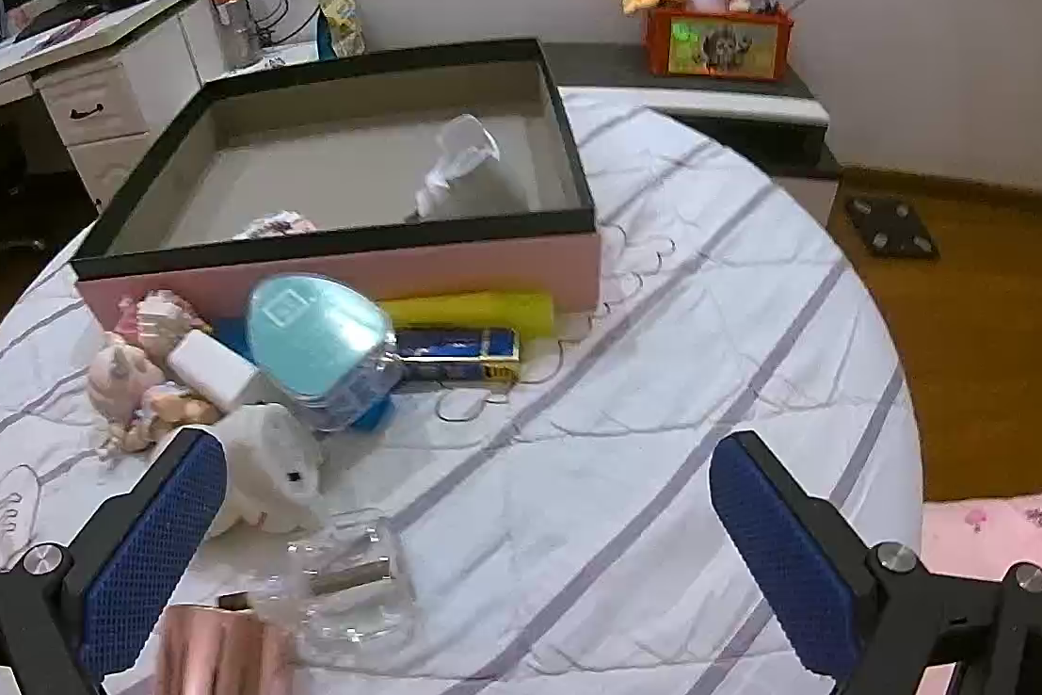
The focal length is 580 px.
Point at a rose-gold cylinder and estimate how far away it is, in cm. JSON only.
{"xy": [222, 682], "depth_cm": 13.1}
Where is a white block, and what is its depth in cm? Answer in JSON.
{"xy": [213, 371], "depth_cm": 22.9}
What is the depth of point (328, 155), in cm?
41.4
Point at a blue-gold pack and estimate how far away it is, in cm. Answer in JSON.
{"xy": [457, 343], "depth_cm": 25.8}
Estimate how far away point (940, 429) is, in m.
0.853
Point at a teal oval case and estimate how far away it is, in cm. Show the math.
Location: (316, 333)
Opposite edges: (274, 385), (369, 300)
Size in pixels = √((369 − 274)² + (385 − 300)²) = 127 px
Actual size ≈ 5.1 cm
Distance from the camera = focal length × actual size / size in pixels = 580 × 5.1 / 127 = 23.3 cm
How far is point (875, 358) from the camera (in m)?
0.229
